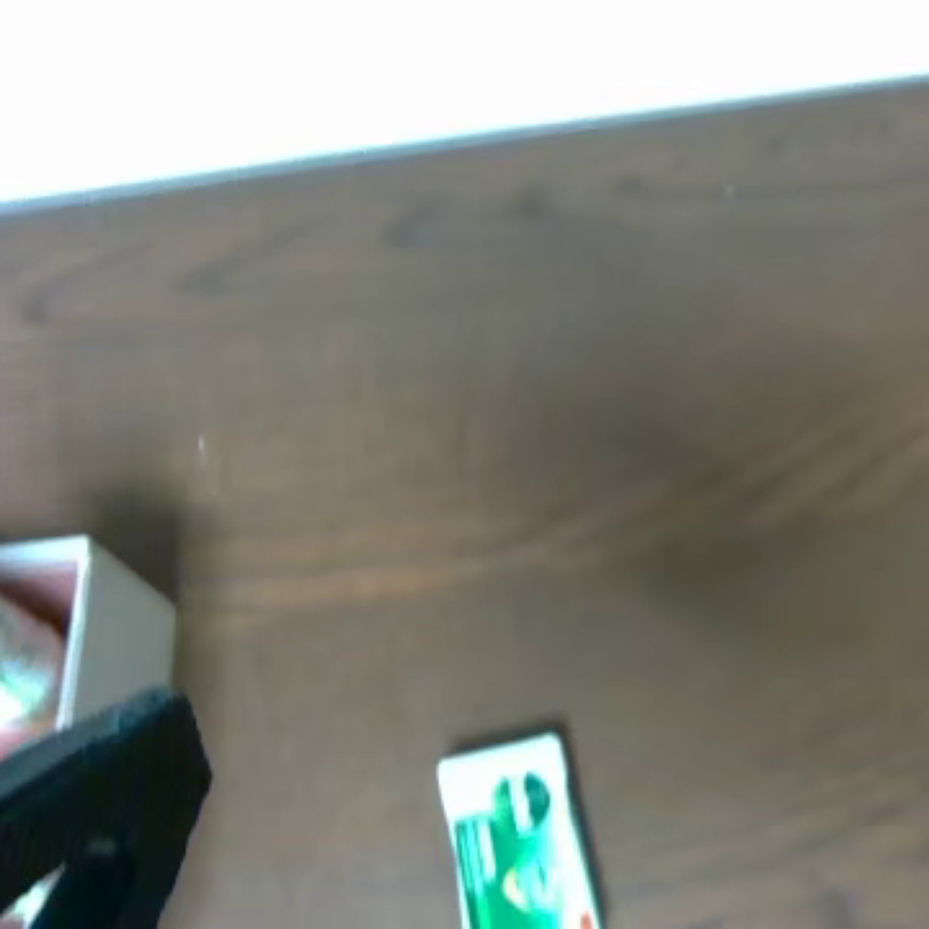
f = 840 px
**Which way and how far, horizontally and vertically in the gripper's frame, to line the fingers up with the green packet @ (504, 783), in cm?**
left by 4.0, down by 21.4

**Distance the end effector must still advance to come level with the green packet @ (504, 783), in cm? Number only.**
20.7

